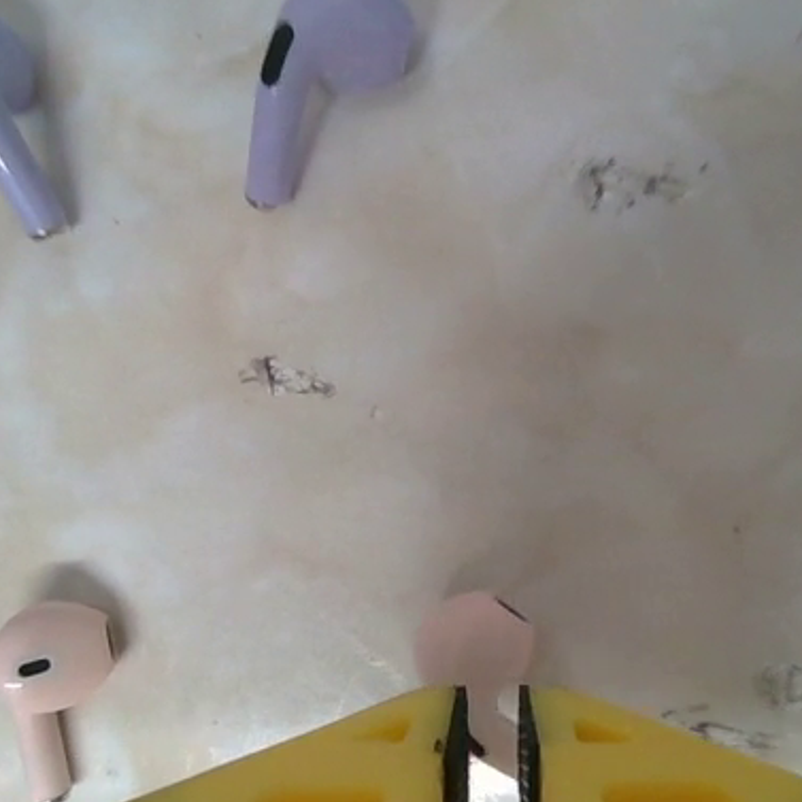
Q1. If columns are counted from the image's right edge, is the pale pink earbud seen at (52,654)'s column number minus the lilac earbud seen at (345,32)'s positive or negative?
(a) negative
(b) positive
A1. (b) positive

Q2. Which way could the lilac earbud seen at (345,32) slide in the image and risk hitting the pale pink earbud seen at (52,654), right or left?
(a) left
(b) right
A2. (a) left

